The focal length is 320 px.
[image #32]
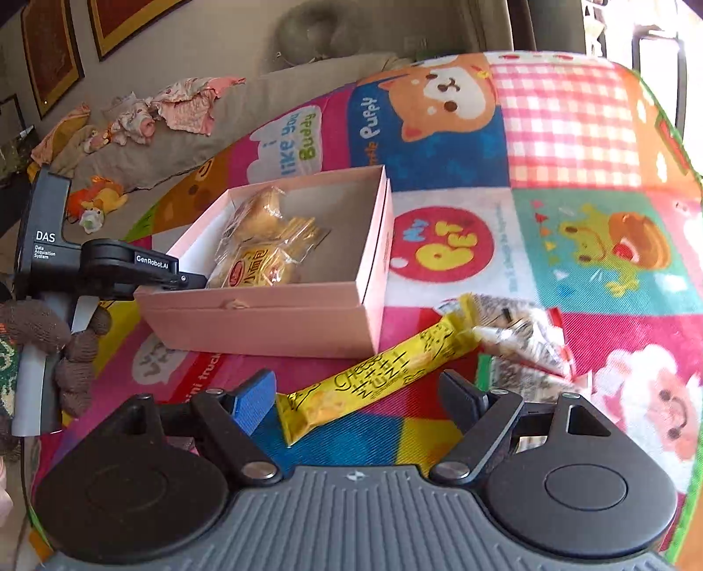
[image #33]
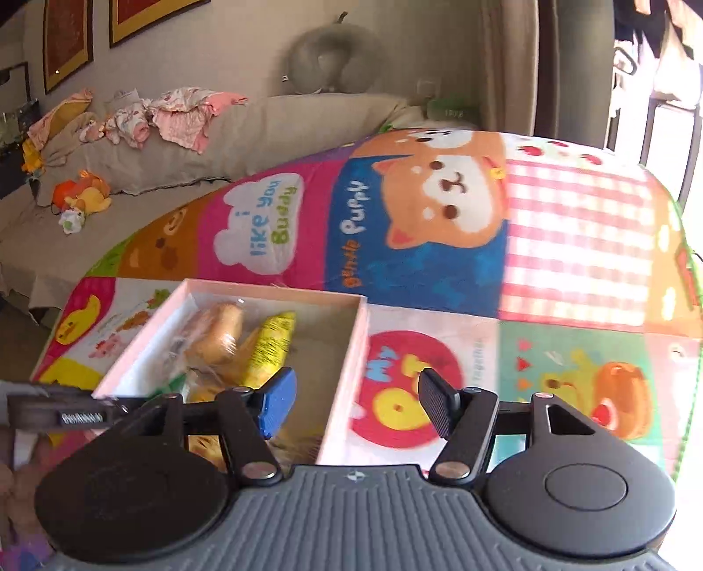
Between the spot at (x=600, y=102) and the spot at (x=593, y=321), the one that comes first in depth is the spot at (x=593, y=321).
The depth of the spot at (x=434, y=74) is 90.4 centimeters.
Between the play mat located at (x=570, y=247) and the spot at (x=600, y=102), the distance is 69.1 centimeters.
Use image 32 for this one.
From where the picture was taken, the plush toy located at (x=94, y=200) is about 103.0 centimeters away.
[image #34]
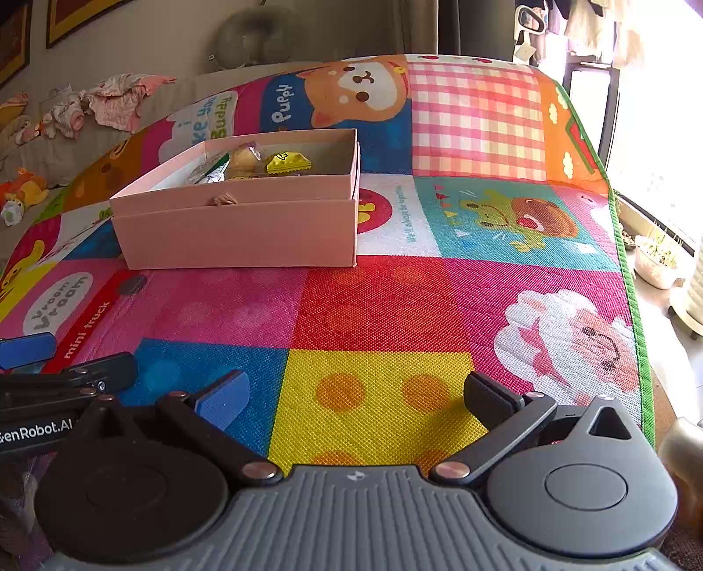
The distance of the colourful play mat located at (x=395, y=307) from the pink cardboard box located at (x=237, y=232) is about 12.0 centimeters.
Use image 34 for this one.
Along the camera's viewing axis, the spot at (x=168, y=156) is 39.5 centimeters out.
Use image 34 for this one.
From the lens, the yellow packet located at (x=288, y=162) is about 25.8 centimeters away.
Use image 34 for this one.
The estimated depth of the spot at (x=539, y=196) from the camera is 35.7 centimeters.
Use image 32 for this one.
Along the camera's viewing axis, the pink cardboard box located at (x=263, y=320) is 21.8 centimeters out.
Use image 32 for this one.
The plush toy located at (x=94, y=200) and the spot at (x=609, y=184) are 162.3 centimeters apart.
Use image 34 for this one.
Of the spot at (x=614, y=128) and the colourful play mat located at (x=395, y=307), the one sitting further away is the spot at (x=614, y=128).
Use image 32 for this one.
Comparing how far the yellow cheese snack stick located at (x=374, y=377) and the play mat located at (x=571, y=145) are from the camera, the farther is the play mat.
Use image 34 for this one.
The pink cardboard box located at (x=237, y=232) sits 21.8 centimeters from the camera.
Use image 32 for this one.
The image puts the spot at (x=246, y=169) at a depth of 45.1 centimeters.
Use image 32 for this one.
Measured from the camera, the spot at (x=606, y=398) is 16.2 centimeters away.
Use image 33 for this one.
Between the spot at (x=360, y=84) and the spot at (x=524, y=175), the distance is 80.2 centimeters.
